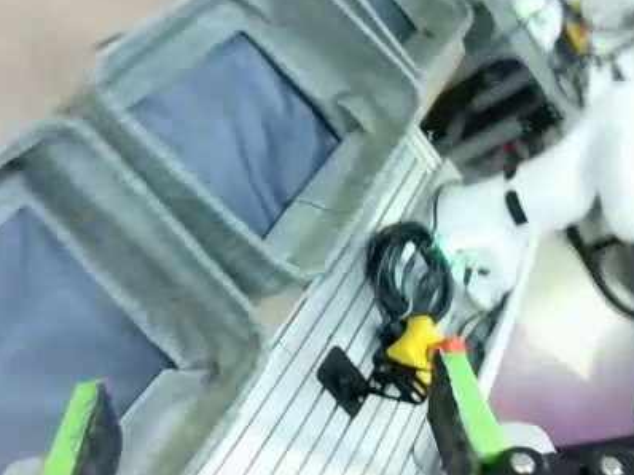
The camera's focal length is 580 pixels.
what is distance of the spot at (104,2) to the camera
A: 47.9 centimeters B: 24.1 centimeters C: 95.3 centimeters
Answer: A
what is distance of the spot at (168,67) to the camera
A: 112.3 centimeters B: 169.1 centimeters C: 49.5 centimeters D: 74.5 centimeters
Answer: C
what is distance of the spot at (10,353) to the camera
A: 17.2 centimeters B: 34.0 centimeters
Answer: B
